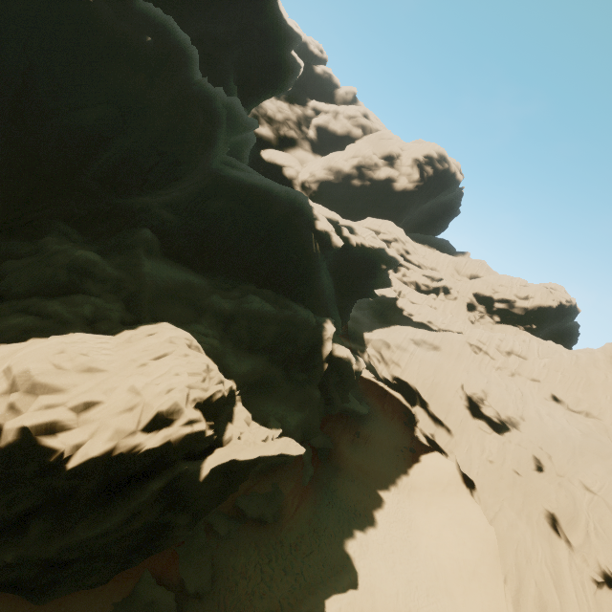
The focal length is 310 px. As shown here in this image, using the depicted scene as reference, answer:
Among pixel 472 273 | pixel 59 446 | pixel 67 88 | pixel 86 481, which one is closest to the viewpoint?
pixel 59 446

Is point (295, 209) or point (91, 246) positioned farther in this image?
point (295, 209)

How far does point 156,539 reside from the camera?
10805 mm

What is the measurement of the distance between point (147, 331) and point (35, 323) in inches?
159

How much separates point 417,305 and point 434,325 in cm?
571

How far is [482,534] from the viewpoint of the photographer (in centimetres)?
2558

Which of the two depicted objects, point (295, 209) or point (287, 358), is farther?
point (295, 209)

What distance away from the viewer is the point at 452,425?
36438 millimetres

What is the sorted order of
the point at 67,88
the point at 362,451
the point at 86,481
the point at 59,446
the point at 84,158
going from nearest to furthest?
the point at 59,446 → the point at 86,481 → the point at 67,88 → the point at 84,158 → the point at 362,451

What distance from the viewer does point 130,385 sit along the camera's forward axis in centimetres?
1080

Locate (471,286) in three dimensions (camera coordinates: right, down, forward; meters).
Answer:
(31.72, -3.75, 58.50)

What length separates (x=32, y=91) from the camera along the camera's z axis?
50.8 feet

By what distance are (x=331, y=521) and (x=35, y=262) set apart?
26.4 m

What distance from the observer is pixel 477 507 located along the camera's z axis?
28.7m

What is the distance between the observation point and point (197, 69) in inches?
847

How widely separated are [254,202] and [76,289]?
51.7ft

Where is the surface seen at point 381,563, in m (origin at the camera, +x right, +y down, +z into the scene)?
(5.40, 18.55, 22.03)

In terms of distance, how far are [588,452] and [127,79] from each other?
149 ft

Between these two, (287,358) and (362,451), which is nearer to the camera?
(287,358)

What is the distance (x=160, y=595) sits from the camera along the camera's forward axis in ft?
45.9

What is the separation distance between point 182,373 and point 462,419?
35.9m

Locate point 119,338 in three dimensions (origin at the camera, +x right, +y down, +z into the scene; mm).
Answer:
(-7713, 1322, 12625)

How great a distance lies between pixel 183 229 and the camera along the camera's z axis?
2414cm
